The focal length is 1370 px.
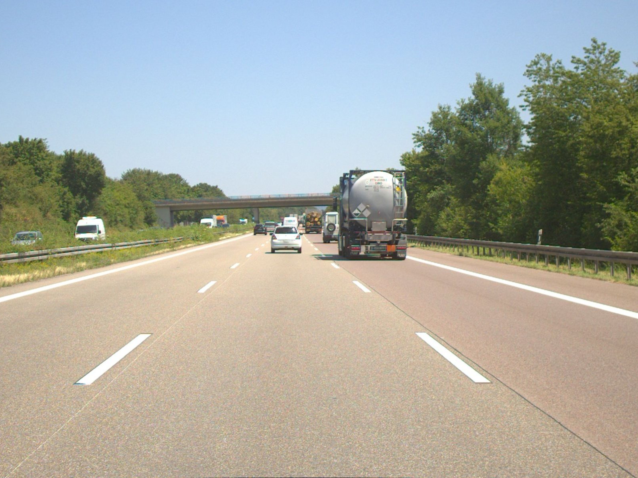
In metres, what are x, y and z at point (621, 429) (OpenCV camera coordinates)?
(2.25, 1.41, 10.23)

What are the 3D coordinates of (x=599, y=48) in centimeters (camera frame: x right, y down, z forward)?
(1267, -856, 6198)

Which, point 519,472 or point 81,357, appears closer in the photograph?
point 519,472

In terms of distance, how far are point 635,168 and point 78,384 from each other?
44.3 m

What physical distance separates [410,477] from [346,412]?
2883 millimetres

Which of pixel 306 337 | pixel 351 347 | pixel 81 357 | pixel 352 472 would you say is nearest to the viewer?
pixel 352 472

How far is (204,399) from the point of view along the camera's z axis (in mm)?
11831

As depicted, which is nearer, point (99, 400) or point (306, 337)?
point (99, 400)

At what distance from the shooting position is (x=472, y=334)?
61.2 feet

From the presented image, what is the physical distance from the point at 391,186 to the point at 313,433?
48.5m

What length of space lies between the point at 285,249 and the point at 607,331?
5589 centimetres

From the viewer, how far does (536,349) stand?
1637 centimetres

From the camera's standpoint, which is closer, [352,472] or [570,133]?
[352,472]

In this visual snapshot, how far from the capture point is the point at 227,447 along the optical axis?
9240 mm

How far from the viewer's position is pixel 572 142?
205 feet

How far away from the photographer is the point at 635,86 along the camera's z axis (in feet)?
183

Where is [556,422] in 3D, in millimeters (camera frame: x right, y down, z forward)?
(1812, 1396, 10486)

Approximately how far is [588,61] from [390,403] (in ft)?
173

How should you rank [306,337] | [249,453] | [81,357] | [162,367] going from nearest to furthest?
[249,453] → [162,367] → [81,357] → [306,337]

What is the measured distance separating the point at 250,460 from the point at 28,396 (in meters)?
3.80

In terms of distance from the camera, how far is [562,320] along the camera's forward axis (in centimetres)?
2134

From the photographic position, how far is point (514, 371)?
555 inches

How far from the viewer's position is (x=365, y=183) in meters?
58.9
